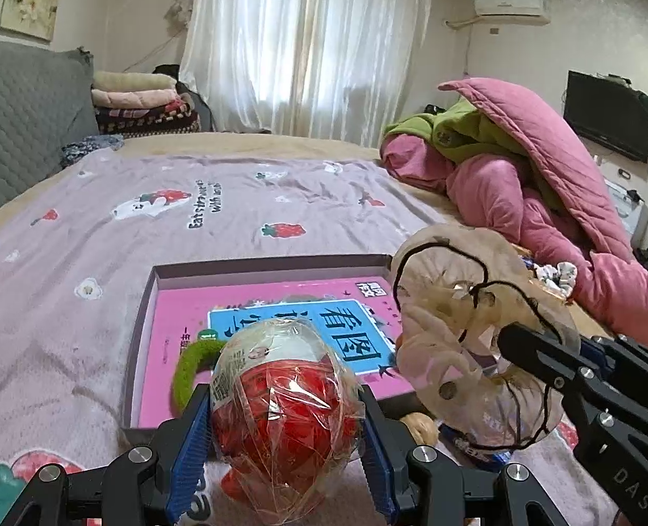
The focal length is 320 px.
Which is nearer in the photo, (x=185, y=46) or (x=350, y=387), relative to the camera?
(x=350, y=387)

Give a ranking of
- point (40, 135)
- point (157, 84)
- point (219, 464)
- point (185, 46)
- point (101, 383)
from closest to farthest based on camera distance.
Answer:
point (219, 464)
point (101, 383)
point (40, 135)
point (157, 84)
point (185, 46)

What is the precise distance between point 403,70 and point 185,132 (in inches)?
86.54

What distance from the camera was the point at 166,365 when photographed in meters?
0.24

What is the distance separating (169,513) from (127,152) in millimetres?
1370

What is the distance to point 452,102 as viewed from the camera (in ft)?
10.01

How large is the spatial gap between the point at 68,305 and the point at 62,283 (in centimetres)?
5.2

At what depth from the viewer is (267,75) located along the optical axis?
2421 millimetres

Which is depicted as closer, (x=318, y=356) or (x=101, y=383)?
(x=318, y=356)

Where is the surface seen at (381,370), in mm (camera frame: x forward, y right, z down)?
(272, 52, 93)

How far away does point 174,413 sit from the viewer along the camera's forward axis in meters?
0.20

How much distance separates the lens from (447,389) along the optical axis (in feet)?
0.41

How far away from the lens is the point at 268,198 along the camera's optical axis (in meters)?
0.66

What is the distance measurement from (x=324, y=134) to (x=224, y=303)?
278.7cm

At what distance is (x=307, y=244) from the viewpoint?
1.662ft

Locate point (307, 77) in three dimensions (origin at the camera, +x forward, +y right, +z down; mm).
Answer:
(2501, -98, -1632)

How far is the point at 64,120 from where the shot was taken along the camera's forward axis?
94.4cm

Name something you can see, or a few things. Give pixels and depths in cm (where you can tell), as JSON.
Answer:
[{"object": "shallow grey box", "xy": [140, 326], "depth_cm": 24.8}, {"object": "green fuzzy ring", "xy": [189, 368]}]
